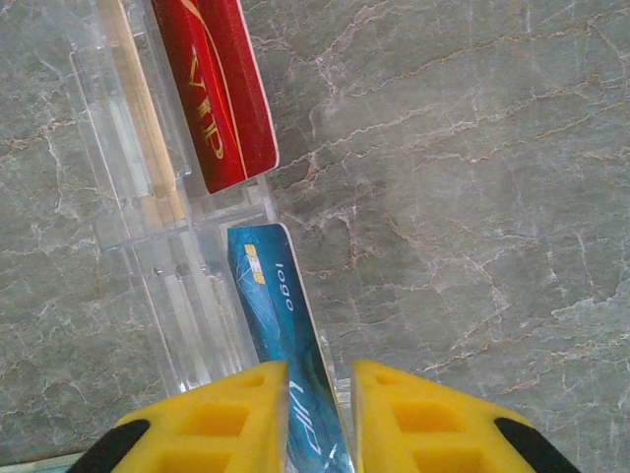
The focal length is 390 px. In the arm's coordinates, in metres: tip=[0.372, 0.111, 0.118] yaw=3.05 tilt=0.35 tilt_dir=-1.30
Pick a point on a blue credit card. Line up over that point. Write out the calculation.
Blue credit card: pixel (263, 265)
Spot straight below the gripper: (326, 353)
Error right in the image ≈ -0.019 m
Error up in the image ≈ 0.023 m
Image right, in the arm's axes = (cos(yaw), sin(yaw)) = (cos(3.05), sin(3.05)) = (-0.996, 0.091)
Image up, in the arm's axes = (-sin(yaw), cos(yaw)) = (-0.091, -0.996)
Move = error right × image right + error up × image up = -0.019 × (-0.996, 0.091) + 0.023 × (-0.091, -0.996) = (0.017, -0.025) m
Target = tip + move = (0.372, 0.111) + (0.017, -0.025) = (0.389, 0.086) m
Length of the move = √(0.017² + (-0.025)²) = 0.030 m
Lined up to begin with (within 0.02 m)? 0.030 ≥ 0.02, so no
